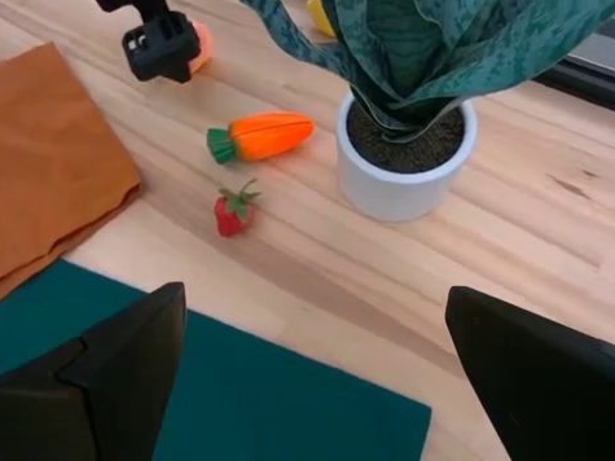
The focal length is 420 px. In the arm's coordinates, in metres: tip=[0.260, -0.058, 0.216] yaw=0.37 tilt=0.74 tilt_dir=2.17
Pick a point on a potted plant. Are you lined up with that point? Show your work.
Potted plant: at (429, 51)
Going straight down, the gripper lands at: (346, 360)
Gap right in the picture ≈ 0.056 m
Gap up in the picture ≈ 0.142 m
Picture right, in the arm's axes = (cos(yaw), sin(yaw)) = (cos(0.37), sin(0.37)) = (0.932, 0.362)
Picture up, in the arm's axes = (-sin(yaw), cos(yaw)) = (-0.362, 0.932)
Move = gap right · picture right + gap up · picture up = 0.056 · (0.932, 0.362) + 0.142 · (-0.362, 0.932) = (0.001, 0.153) m
Target = tip + move = (0.260, -0.058) + (0.001, 0.153) = (0.261, 0.095) m
Distance to move = √(0.001² + 0.153²) = 0.153 m
Lined up (within 0.02 m)? 0.153 ≥ 0.02, so no
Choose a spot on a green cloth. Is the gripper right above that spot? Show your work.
Green cloth: at (266, 404)
Going straight down, the gripper lands at: (346, 360)
Gap right in the picture ≈ -0.060 m
Gap up in the picture ≈ -0.031 m
Picture right, in the arm's axes = (cos(yaw), sin(yaw)) = (cos(0.37), sin(0.37)) = (0.932, 0.362)
Picture up, in the arm's axes = (-sin(yaw), cos(yaw)) = (-0.362, 0.932)
Move = gap right · picture right + gap up · picture up = -0.060 · (0.932, 0.362) + (-0.031) · (-0.362, 0.932) = (-0.045, -0.051) m
Target = tip + move = (0.260, -0.058) + (-0.045, -0.051) = (0.215, -0.109) m
Distance to move = √((-0.045)² + (-0.051)²) = 0.068 m
Lined up (within 0.02 m)? 0.068 ≥ 0.02, so no
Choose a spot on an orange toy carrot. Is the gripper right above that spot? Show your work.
Orange toy carrot: at (263, 136)
Going straight down, the gripper lands at: (346, 360)
Gap right in the picture ≈ -0.059 m
Gap up in the picture ≈ 0.180 m
Picture right, in the arm's axes = (cos(yaw), sin(yaw)) = (cos(0.37), sin(0.37)) = (0.932, 0.362)
Picture up, in the arm's axes = (-sin(yaw), cos(yaw)) = (-0.362, 0.932)
Move = gap right · picture right + gap up · picture up = -0.059 · (0.932, 0.362) + 0.180 · (-0.362, 0.932) = (-0.120, 0.146) m
Target = tip + move = (0.260, -0.058) + (-0.120, 0.146) = (0.140, 0.088) m
Distance to move = √((-0.120)² + 0.146²) = 0.189 m
Lined up (within 0.02 m)? 0.189 ≥ 0.02, so no
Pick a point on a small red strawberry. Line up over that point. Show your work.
Small red strawberry: at (233, 207)
Going straight down, the gripper lands at: (346, 360)
Gap right in the picture ≈ -0.083 m
Gap up in the picture ≈ 0.117 m
Picture right, in the arm's axes = (cos(yaw), sin(yaw)) = (cos(0.37), sin(0.37)) = (0.932, 0.362)
Picture up, in the arm's axes = (-sin(yaw), cos(yaw)) = (-0.362, 0.932)
Move = gap right · picture right + gap up · picture up = -0.083 · (0.932, 0.362) + 0.117 · (-0.362, 0.932) = (-0.120, 0.079) m
Target = tip + move = (0.260, -0.058) + (-0.120, 0.079) = (0.140, 0.021) m
Distance to move = √((-0.120)² + 0.079²) = 0.144 m
Lined up before the move (within 0.02 m)? 0.144 ≥ 0.02, so no
